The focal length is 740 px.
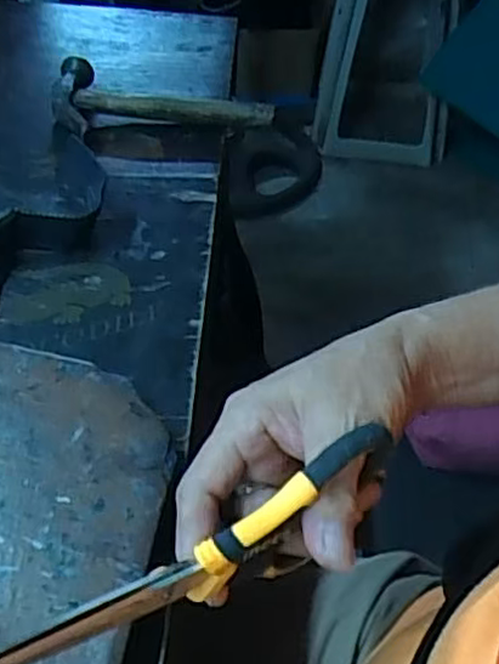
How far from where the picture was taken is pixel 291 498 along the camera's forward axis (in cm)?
28.5

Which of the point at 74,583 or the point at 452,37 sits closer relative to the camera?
the point at 74,583

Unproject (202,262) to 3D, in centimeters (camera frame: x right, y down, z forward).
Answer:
(-3.2, -4.7, 49.5)

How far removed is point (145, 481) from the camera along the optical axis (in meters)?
0.353

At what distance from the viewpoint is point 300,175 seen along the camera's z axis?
71.97 inches

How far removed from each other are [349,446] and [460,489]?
1.311ft

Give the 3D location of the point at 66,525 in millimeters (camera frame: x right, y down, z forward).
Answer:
(-83, 87, 337)

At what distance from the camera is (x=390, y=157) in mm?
1877

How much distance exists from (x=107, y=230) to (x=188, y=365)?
135 mm

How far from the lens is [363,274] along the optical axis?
1635mm

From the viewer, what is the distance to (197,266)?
492mm

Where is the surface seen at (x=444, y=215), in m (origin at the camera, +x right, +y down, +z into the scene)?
(0.460, -0.275, 1.735)

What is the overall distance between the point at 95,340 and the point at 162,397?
0.204 ft

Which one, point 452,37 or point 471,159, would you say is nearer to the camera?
point 452,37

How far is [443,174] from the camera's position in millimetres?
1814

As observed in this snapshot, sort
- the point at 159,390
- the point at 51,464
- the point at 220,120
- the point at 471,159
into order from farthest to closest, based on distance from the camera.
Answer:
the point at 471,159 → the point at 220,120 → the point at 159,390 → the point at 51,464

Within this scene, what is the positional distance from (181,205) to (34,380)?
20.0 cm

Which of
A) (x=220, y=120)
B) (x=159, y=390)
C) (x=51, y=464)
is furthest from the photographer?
(x=220, y=120)

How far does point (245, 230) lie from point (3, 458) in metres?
1.342

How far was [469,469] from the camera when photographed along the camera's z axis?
64.3cm

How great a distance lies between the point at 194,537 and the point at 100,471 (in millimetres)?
78

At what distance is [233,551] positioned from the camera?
27.7 centimetres

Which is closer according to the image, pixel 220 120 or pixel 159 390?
pixel 159 390
